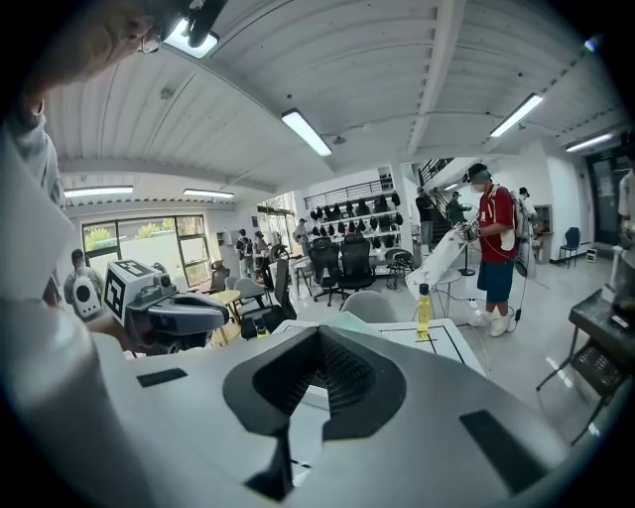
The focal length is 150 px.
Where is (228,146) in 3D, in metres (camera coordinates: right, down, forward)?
(-1.455, -1.757, 1.922)

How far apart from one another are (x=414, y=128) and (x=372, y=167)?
134.4 centimetres

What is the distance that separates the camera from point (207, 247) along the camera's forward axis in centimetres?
434.5

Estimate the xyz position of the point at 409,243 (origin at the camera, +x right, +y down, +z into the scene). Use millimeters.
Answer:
(2110, -245, 3168)

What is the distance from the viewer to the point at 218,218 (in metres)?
4.44

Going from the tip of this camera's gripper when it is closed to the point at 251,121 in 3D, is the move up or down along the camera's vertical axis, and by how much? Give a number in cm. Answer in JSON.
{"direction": "up", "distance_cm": 185.0}

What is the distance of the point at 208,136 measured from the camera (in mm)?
1531

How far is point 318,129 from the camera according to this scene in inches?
79.57

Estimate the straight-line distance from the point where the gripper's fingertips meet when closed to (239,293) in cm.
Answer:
178.1

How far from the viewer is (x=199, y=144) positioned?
1.61 m

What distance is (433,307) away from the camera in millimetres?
1828

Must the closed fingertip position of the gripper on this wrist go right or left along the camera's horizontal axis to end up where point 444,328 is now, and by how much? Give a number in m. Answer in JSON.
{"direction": "right", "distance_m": 0.503}

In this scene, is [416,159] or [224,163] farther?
[416,159]

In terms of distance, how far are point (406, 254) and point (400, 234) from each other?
0.79 metres

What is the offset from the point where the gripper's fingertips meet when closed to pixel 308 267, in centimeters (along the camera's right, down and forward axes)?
(-19.5, 21.4, 289.0)

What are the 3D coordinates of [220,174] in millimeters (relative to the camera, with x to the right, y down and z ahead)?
(-2118, -1743, 2709)

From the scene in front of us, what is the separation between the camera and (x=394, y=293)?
8.008ft

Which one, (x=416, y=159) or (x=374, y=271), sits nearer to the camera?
(x=374, y=271)

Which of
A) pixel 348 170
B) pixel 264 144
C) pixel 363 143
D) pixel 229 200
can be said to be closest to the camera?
pixel 264 144

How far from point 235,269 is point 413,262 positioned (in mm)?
4827

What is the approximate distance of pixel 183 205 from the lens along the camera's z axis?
3356 millimetres

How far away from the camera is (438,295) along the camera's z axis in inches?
80.07

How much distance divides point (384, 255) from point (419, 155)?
2.66 meters

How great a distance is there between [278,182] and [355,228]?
2.60 meters

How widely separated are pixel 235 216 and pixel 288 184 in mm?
2375

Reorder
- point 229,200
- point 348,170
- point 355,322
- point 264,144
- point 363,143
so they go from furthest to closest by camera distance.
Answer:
point 229,200, point 348,170, point 363,143, point 264,144, point 355,322

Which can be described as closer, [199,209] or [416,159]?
[416,159]
